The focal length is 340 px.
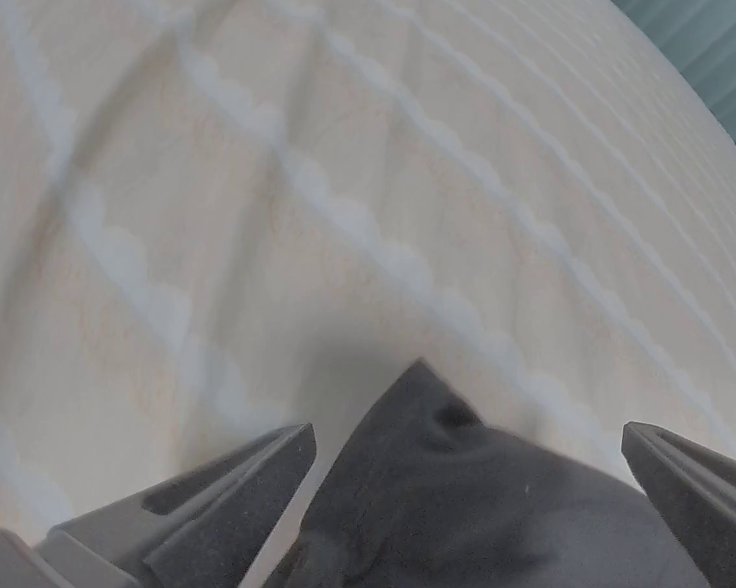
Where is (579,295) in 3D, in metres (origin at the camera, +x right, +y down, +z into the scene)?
(0.111, 0.003, 0.155)

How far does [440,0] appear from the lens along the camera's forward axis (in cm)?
22.2

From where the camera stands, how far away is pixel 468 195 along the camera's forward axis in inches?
6.12

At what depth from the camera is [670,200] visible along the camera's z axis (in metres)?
0.23

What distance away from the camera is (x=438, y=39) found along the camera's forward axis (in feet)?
0.65

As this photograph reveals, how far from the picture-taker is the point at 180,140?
12.6cm

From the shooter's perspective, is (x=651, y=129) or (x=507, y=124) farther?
(x=651, y=129)

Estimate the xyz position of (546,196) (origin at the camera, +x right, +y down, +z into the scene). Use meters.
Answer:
(0.102, -0.058, 0.172)

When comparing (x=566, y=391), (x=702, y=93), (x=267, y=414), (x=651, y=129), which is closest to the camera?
(x=267, y=414)

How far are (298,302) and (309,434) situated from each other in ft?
0.14

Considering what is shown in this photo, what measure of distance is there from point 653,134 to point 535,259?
0.32 m

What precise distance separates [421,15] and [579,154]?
16.3 cm

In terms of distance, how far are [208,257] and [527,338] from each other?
0.13 meters

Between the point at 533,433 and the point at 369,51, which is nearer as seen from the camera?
the point at 533,433

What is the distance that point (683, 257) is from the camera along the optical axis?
203mm

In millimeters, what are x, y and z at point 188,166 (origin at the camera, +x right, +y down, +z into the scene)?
(-72, -47, 124)

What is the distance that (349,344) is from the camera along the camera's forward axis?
0.12 meters

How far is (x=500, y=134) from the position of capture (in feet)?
0.59

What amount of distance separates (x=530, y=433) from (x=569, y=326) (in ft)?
0.19

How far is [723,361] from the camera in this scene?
0.18 meters

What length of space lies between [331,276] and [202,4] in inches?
6.99

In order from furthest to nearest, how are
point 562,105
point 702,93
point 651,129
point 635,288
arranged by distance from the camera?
point 702,93 → point 651,129 → point 562,105 → point 635,288

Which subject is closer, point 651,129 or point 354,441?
point 354,441
